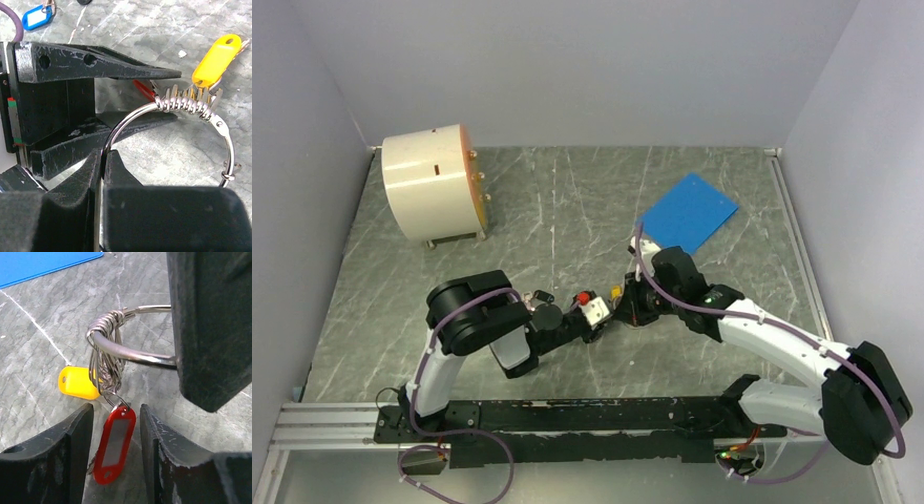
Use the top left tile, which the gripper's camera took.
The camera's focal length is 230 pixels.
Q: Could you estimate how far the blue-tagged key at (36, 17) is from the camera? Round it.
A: 10 inches.
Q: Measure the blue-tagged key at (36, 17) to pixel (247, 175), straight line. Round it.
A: 11 inches.
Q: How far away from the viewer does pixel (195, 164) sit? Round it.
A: 8 inches.
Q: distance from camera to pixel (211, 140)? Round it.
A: 8 inches.
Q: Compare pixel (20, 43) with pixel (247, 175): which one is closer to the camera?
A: Pixel (20, 43).
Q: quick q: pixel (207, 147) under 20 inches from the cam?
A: Yes.
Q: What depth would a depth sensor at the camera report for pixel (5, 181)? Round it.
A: 13 inches.
